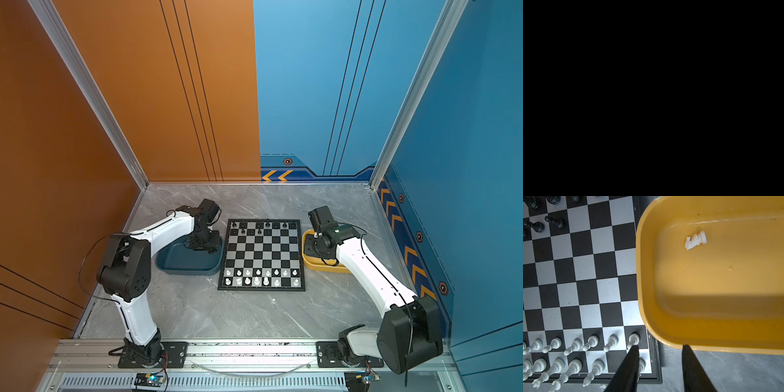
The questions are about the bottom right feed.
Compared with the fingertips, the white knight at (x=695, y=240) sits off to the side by 2.1 inches right.
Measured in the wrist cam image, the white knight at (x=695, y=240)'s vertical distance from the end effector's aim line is 1.6 inches up.
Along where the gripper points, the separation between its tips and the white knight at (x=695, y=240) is 5.2 inches.
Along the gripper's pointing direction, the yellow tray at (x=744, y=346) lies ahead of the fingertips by 1.3 inches.
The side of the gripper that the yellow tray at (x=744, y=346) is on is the right.
